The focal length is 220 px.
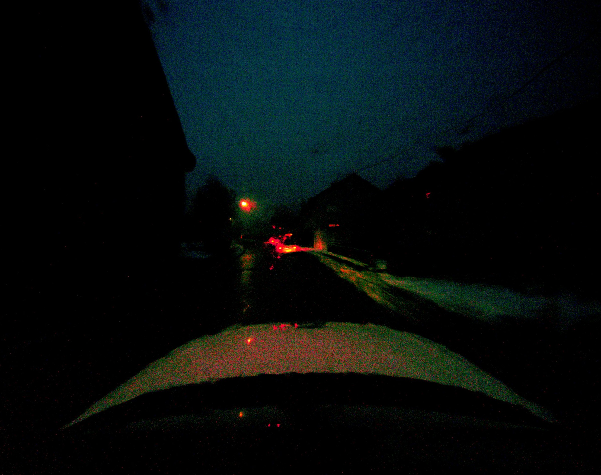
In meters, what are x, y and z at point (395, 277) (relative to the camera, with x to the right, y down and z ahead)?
(3.08, 1.40, 7.61)

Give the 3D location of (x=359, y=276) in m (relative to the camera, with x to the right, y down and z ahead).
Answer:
(2.01, 1.45, 8.21)

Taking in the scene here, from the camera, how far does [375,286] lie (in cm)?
647

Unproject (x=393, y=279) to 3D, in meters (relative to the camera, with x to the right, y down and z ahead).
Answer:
(2.89, 1.41, 7.34)

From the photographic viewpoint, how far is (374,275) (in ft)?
27.6

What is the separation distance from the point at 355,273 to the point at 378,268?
2.38 meters

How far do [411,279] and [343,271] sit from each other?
2.65 m

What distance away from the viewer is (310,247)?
2873 centimetres

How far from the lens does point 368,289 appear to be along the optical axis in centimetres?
631

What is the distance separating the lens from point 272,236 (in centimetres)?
3221

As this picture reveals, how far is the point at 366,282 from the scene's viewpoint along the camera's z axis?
7019 mm

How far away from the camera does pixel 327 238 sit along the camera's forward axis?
2329 centimetres

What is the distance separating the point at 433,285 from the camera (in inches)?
269

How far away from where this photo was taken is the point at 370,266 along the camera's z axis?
10.6 metres
